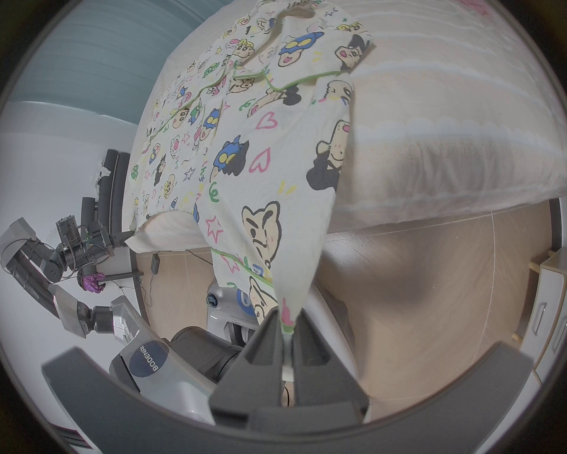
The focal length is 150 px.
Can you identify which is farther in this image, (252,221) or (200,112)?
(200,112)

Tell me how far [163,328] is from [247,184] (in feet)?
6.460

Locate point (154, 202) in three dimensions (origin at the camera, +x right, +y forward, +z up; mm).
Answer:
(-258, 248, 50)

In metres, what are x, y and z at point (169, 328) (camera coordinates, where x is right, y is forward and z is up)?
(-1.090, 1.085, -0.975)

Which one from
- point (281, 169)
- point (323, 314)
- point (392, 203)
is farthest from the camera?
point (323, 314)

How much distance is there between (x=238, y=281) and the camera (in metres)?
0.122

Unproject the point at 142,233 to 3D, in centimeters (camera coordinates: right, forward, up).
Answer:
(-39.9, 33.7, -1.8)

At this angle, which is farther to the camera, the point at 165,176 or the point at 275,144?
the point at 165,176

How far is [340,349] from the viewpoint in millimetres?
275

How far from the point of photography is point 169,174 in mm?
220

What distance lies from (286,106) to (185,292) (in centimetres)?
123.4

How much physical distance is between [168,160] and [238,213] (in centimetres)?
24.2

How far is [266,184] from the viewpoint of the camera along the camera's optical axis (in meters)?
0.105

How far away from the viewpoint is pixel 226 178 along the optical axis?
0.133 meters

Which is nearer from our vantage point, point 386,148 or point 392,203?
point 386,148

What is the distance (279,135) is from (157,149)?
345 millimetres

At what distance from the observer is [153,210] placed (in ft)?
0.818

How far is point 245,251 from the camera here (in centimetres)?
11.0

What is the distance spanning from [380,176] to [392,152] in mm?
23

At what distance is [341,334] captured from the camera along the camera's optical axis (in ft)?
0.976

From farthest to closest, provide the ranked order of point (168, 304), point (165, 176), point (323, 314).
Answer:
point (168, 304) → point (323, 314) → point (165, 176)

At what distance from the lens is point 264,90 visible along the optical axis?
0.127 metres

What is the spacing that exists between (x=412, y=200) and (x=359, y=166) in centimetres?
6.2
